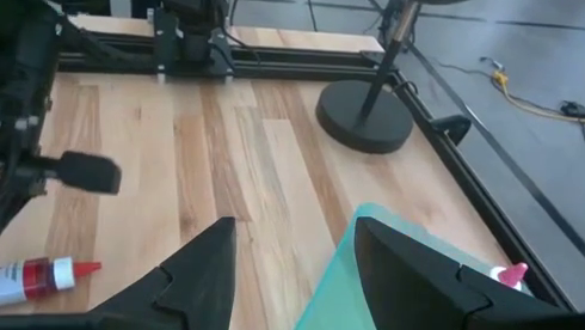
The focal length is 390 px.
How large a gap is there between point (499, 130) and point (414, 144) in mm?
2020

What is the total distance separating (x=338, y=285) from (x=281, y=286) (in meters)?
0.064

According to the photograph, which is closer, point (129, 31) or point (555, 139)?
point (129, 31)

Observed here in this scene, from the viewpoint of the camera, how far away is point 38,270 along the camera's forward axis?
0.319m

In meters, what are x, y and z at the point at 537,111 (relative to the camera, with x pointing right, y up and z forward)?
(1.574, 0.343, 2.631)

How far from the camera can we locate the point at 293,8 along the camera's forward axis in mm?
2880

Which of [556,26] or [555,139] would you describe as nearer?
[555,139]

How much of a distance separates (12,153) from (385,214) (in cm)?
34.4

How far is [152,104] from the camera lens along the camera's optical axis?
1.806 ft

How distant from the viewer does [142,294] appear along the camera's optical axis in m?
0.062

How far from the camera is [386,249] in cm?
8.7

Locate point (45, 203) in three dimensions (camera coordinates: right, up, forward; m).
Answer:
(-0.269, -0.042, 0.399)

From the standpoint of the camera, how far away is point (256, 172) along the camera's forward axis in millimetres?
508

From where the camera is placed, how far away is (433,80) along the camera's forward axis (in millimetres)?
2601

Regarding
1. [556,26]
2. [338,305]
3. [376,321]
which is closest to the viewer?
[376,321]

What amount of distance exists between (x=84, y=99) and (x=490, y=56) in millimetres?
3147

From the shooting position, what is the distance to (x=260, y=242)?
1.426 feet

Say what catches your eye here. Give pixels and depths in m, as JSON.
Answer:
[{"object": "red bottle", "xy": [7, 285], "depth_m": 0.304}]
